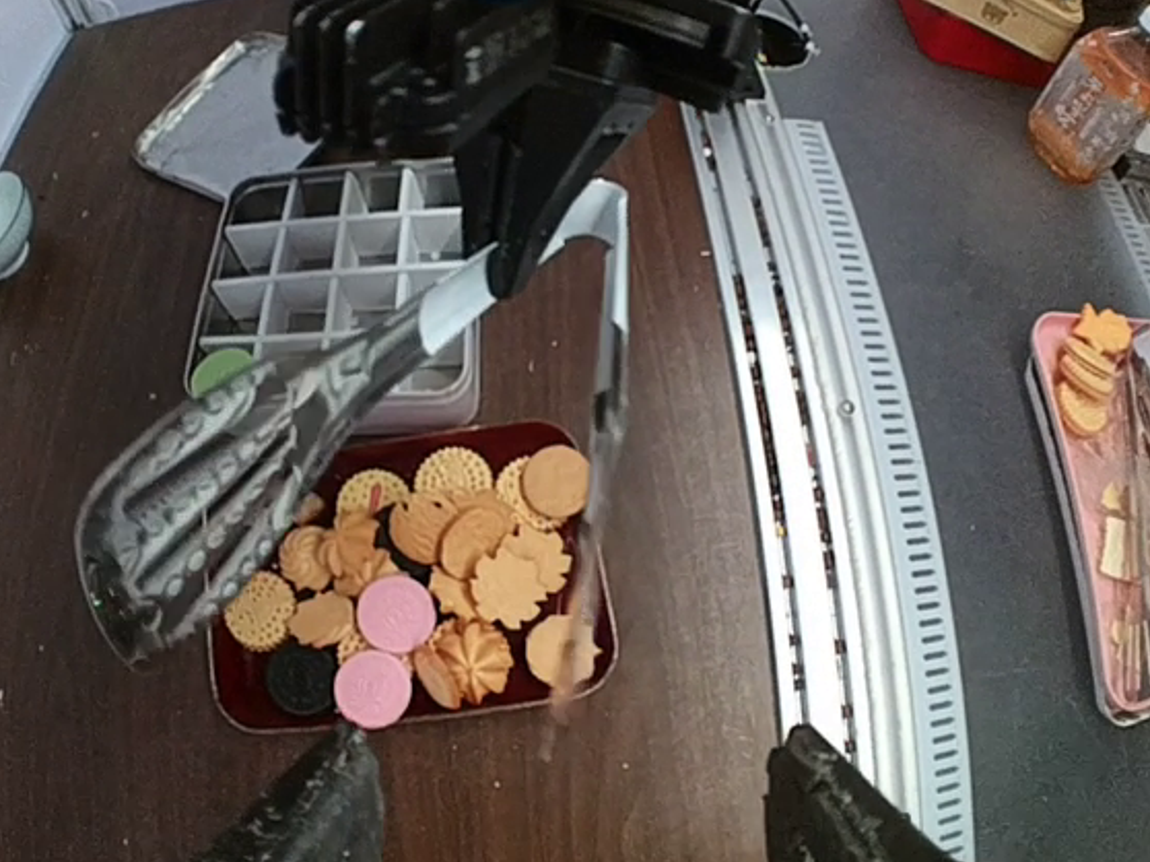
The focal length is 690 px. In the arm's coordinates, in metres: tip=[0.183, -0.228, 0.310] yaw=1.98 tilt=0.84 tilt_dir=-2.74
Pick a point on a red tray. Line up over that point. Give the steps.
Red tray: at (244, 702)
Spot straight below the gripper: (571, 714)
Offset right in the image ≈ -0.193 m
Offset up in the image ≈ -0.006 m
Image right, in the arm's axes = (cos(yaw), sin(yaw)) = (cos(1.98), sin(1.98)) = (-0.398, 0.917)
Image up, in the arm's axes = (-sin(yaw), cos(yaw)) = (-0.917, -0.398)
Move = offset right · image right + offset up · image up = -0.193 · (-0.398, 0.917) + (-0.006) · (-0.917, -0.398) = (0.082, -0.175) m
Goal = tip + move = (0.183, -0.228) + (0.082, -0.175) = (0.265, -0.403) m
Distance to move = √(0.082² + (-0.175)²) = 0.193 m
Lined up to begin with (within 0.02 m)? 0.193 ≥ 0.02, so no
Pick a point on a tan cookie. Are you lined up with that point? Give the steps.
Tan cookie: at (256, 615)
Spot straight below the gripper: (571, 714)
Offset right in the image ≈ -0.188 m
Offset up in the image ≈ 0.048 m
Image right, in the arm's axes = (cos(yaw), sin(yaw)) = (cos(1.98), sin(1.98)) = (-0.398, 0.917)
Image up, in the arm's axes = (-sin(yaw), cos(yaw)) = (-0.917, -0.398)
Move = offset right · image right + offset up · image up = -0.188 · (-0.398, 0.917) + 0.048 · (-0.917, -0.398) = (0.031, -0.192) m
Goal = tip + move = (0.183, -0.228) + (0.031, -0.192) = (0.214, -0.420) m
Distance to move = √(0.031² + (-0.192)²) = 0.194 m
Lined up (within 0.02 m)? 0.194 ≥ 0.02, so no
